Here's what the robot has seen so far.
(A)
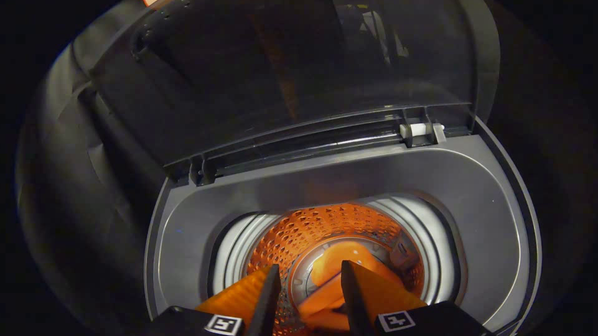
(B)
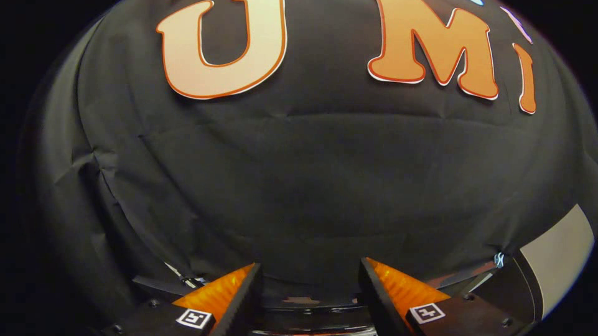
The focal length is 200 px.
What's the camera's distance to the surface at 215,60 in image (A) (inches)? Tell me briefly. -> Somewhere near 6.4 inches.
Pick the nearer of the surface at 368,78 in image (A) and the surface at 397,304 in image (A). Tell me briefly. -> The surface at 397,304 in image (A) is nearer the lens.
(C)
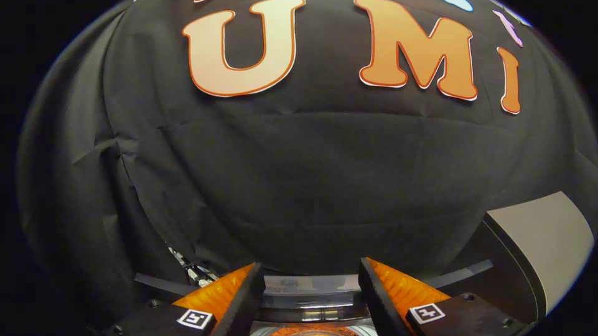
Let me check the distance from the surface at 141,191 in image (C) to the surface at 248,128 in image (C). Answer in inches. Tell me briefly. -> About 16.4 inches apart.
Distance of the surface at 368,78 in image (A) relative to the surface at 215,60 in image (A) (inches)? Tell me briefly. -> 5.8 inches
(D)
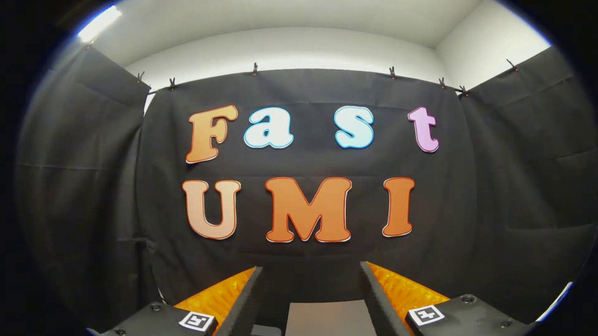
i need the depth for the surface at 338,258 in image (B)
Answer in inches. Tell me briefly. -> About 22.9 inches from the camera.
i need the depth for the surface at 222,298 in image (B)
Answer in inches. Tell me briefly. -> I'd estimate 3.4 inches.
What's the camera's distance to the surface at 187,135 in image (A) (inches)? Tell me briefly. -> Approximately 9.0 inches.
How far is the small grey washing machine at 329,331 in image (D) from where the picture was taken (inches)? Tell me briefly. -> About 14.5 inches from the camera.
